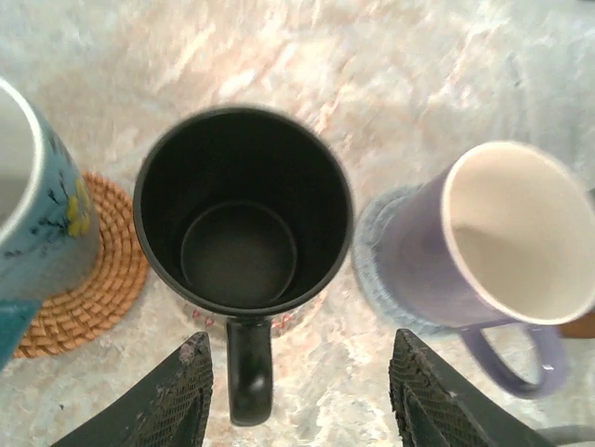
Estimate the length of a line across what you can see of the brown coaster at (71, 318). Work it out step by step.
Physical span ≈ 9.2 cm
Opposite edges: (66, 350), (127, 195)
Apparent span = √((127 - 66)² + (350 - 195)²) = 167 px
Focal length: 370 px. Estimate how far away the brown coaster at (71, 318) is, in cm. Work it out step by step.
Distance from the camera = focal length · physical span / apparent span = 370 · 9.2 / 167 = 20.4 cm
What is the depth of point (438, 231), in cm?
16.4
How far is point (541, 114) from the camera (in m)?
0.32
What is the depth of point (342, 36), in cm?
30.4
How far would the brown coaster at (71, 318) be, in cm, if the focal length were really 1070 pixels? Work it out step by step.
Distance from the camera = focal length · physical span / apparent span = 1070 · 9.2 / 167 = 58.9 cm
